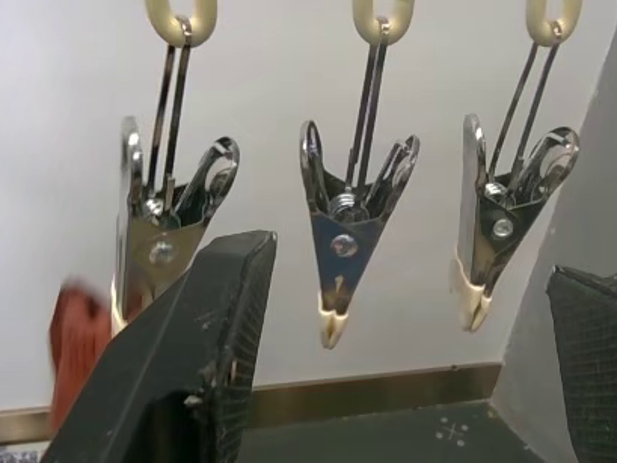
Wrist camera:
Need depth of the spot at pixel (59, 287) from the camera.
Maybe 69.5 centimeters.
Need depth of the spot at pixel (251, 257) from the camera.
Maybe 8.7 centimeters.
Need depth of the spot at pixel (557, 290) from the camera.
Maybe 10.2 centimeters.
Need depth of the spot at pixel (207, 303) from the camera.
Maybe 7.6 centimeters.
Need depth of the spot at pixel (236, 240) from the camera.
Maybe 9.4 centimeters.
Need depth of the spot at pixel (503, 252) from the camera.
Maybe 22.0 centimeters.
